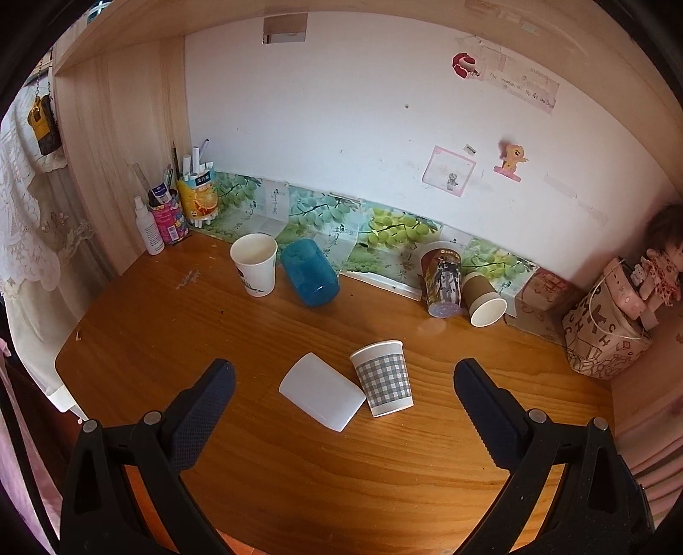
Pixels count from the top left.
Along the viewing direction, how far away is the spot at (560, 329)? In inches, please.
Answer:
17.3 inches
Along the viewing direction, how far away is the spot at (400, 300)? In inches, please.
Answer:
17.8 inches
Along the viewing direction, how far away is the spot at (391, 488)? In inches, please.
Answer:
9.9 inches
Along the viewing direction, how far away is the spot at (248, 348)? In inches, please.
Answer:
14.2 inches
Along the viewing direction, how far away is the spot at (365, 470)? In inches, please.
Answer:
10.5 inches
